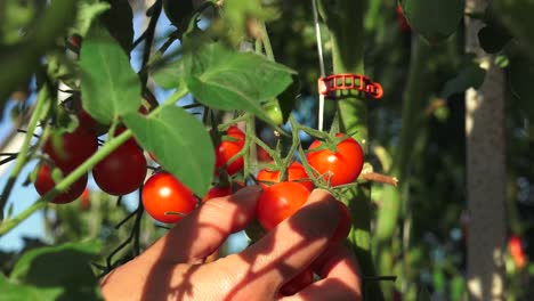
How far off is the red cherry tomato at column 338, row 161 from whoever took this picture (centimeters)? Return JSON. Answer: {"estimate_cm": 73.7}
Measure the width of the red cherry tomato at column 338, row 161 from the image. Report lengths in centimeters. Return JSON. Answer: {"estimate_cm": 3.0}
